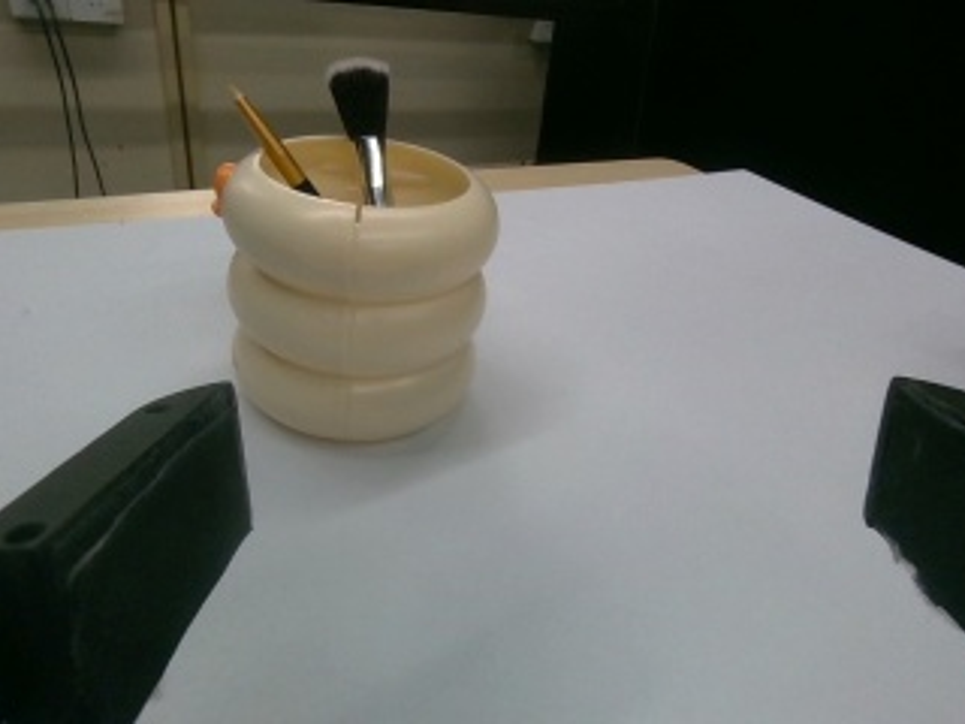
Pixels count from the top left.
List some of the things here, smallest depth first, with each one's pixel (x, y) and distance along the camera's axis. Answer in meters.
1. cream ribbed cup: [357, 321], 0.228 m
2. black makeup brush: [360, 88], 0.258 m

